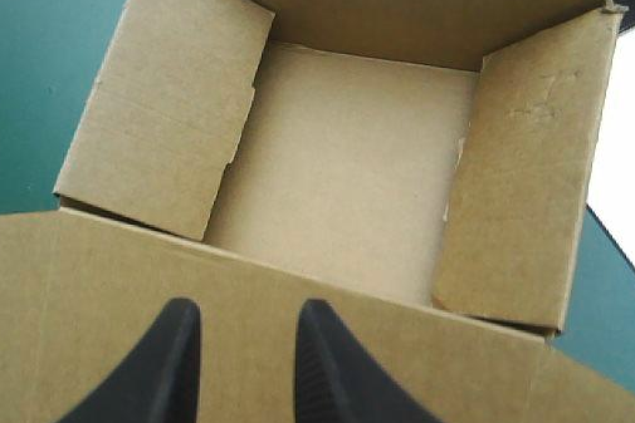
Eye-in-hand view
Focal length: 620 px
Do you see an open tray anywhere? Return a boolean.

True

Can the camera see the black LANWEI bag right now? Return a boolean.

False

